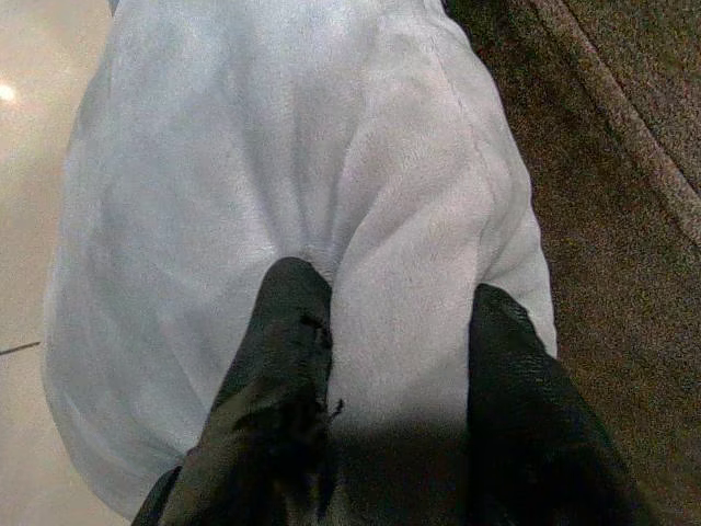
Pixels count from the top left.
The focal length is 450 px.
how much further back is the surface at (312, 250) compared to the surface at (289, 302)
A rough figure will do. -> 2 centimetres
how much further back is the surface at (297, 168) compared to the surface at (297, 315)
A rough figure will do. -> 3 centimetres
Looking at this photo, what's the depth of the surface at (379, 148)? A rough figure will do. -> 8 centimetres
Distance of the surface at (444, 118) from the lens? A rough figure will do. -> 8 centimetres
